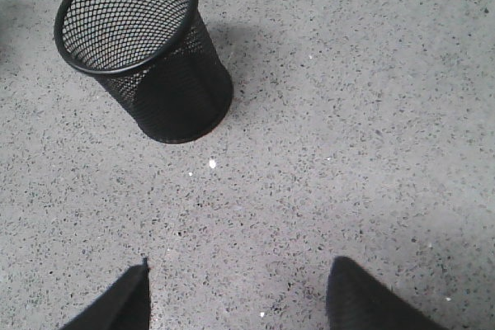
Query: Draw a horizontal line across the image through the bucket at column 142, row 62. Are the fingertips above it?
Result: no
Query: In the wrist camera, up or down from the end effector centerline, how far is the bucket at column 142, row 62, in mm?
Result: up: 54
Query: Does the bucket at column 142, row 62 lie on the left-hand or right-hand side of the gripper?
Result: left
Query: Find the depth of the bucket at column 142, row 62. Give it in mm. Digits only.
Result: 217
